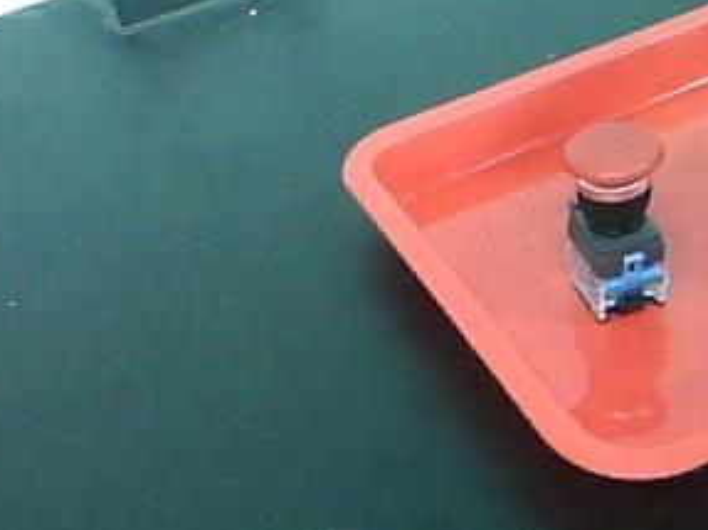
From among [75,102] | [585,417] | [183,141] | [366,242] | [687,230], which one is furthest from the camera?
[75,102]

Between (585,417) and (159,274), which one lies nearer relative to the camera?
(585,417)

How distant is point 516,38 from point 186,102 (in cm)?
19.9

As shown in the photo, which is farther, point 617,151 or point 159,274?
point 159,274

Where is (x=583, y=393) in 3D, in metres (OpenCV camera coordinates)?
(0.091, 0.051, 0.486)

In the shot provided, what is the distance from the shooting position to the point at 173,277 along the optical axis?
597 millimetres

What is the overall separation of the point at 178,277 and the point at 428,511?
7.95 inches

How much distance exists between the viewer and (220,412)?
20.27 inches

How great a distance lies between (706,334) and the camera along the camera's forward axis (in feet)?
1.639

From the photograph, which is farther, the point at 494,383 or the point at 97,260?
the point at 97,260

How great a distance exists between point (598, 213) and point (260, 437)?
0.535 ft

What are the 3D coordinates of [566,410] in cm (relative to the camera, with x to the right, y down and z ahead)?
(8.3, 5.7, 48.0)

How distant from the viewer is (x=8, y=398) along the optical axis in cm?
54.5

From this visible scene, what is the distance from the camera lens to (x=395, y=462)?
0.476 m

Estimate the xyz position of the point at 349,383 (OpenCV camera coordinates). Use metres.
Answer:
(-0.002, 0.050, 0.516)

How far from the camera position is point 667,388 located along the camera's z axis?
1.578 feet

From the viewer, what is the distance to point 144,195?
660 mm

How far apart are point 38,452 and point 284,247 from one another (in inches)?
6.32

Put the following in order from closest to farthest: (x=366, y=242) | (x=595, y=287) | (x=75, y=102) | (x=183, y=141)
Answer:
(x=595, y=287) → (x=366, y=242) → (x=183, y=141) → (x=75, y=102)

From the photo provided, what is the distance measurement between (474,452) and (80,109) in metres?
0.390

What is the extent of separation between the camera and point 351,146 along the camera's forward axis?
663 mm

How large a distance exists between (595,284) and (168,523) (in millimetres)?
198

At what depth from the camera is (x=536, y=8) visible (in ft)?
2.455
